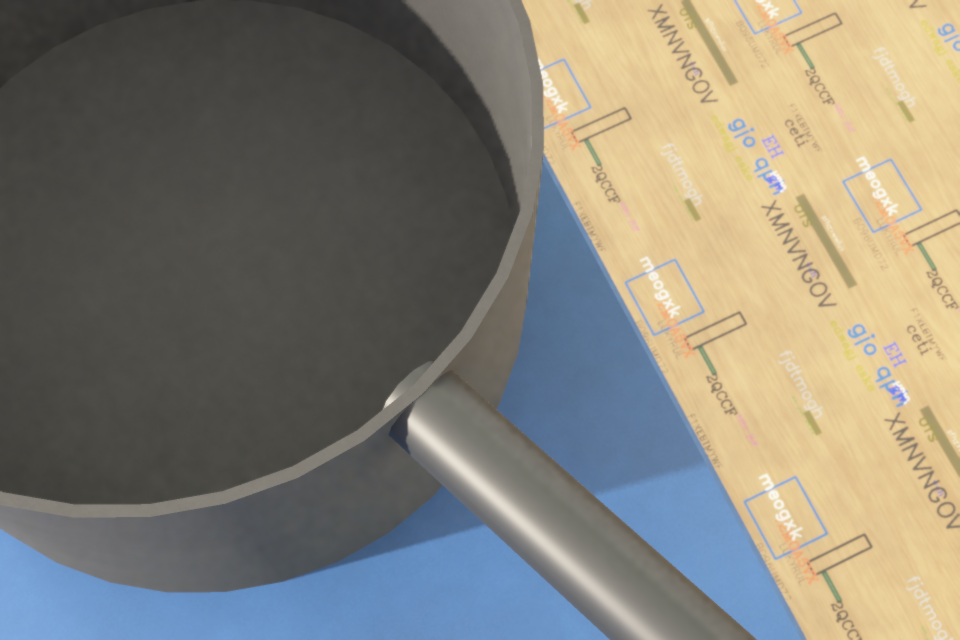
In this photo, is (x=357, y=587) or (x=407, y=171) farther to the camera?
(x=407, y=171)

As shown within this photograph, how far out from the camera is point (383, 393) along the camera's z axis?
527mm

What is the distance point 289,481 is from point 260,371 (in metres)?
0.128

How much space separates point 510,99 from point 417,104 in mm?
77

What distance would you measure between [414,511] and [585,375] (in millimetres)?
66

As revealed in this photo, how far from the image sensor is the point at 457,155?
1.808 feet

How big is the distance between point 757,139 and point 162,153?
763mm

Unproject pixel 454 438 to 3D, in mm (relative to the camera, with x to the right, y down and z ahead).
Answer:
(-6, 27, 405)

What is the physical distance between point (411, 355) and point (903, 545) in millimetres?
708

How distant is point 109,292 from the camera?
1.766 feet

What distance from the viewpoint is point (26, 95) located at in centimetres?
56.0

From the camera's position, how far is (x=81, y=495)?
51.8cm

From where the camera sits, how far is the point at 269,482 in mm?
405

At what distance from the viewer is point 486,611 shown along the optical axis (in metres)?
0.510

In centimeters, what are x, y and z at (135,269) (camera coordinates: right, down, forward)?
(-10.5, -1.5, 54.1)

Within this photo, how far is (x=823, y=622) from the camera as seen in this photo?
1.143 m

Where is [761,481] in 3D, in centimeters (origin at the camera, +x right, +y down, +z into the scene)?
(18.6, 10.7, 117.3)

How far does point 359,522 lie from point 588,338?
9.8 cm

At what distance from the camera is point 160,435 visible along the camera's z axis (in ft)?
1.718

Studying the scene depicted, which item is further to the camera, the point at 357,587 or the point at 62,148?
the point at 62,148
